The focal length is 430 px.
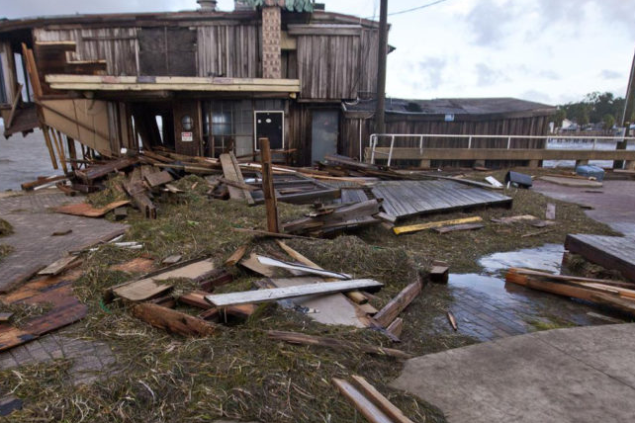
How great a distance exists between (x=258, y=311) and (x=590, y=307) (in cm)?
406

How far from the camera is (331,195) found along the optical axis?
33.4 feet

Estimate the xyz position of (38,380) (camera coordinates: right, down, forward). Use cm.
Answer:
(-217, 131, 303)

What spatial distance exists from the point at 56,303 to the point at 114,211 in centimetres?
570

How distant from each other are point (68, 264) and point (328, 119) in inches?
649

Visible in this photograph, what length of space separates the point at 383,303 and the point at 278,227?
234 centimetres

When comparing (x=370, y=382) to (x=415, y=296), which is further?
(x=415, y=296)

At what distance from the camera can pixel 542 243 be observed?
8.51 meters

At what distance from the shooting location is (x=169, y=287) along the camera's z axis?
183 inches

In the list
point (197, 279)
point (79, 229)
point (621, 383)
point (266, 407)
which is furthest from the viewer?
point (79, 229)

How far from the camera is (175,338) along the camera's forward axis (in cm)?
383

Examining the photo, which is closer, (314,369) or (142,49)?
(314,369)

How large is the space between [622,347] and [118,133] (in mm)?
17613

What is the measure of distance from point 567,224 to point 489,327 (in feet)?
20.5

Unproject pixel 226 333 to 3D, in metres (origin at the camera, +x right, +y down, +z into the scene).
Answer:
(-0.82, 1.10, 3.70)

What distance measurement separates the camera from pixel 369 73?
21835 mm

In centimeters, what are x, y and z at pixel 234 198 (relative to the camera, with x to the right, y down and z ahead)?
(-211, -31, 1073)

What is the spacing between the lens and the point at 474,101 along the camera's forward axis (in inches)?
1112

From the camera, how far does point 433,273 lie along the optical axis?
596 centimetres

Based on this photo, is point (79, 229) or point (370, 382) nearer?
point (370, 382)

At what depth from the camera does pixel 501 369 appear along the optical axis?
11.4ft

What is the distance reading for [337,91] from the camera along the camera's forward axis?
68.3 feet

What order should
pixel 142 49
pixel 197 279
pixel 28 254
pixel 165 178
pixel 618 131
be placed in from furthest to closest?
pixel 618 131 → pixel 142 49 → pixel 165 178 → pixel 28 254 → pixel 197 279
